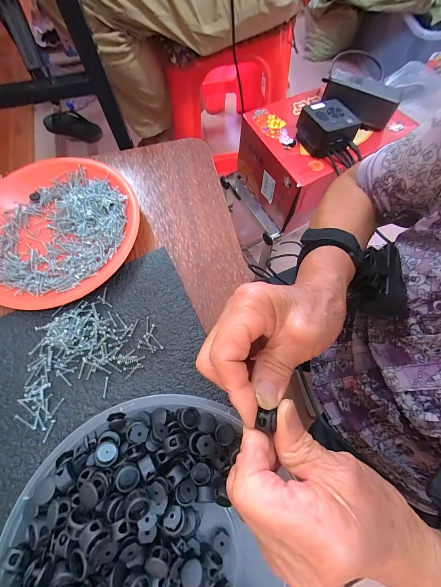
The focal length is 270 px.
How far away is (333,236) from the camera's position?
0.243 meters

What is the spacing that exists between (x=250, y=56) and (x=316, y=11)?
0.765m

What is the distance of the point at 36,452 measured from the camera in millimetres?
241

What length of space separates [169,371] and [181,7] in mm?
632

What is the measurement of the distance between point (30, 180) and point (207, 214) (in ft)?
0.752

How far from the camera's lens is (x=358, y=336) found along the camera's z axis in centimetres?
29.9

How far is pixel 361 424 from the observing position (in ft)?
1.006

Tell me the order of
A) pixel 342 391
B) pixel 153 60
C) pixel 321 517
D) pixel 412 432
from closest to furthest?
pixel 321 517 < pixel 412 432 < pixel 342 391 < pixel 153 60

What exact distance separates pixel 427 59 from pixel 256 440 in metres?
1.418

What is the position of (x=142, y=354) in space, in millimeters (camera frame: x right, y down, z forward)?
(-78, 62, 268)

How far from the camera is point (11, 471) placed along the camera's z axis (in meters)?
0.237

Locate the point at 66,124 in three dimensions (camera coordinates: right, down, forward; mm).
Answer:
(-640, -702, 1101)

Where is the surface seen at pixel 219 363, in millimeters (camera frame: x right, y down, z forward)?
(0, 42, 158)

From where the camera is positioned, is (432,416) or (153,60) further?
(153,60)

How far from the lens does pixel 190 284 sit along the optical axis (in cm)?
31.2

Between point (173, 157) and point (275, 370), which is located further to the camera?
point (173, 157)

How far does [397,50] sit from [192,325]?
4.226ft

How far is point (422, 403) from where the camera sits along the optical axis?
0.232 m

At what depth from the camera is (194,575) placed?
189 millimetres

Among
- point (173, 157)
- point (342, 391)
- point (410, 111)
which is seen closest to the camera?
point (342, 391)

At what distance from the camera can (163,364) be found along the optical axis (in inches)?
10.48

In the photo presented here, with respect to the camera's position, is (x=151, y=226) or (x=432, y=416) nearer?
(x=432, y=416)

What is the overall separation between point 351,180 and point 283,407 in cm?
25.4
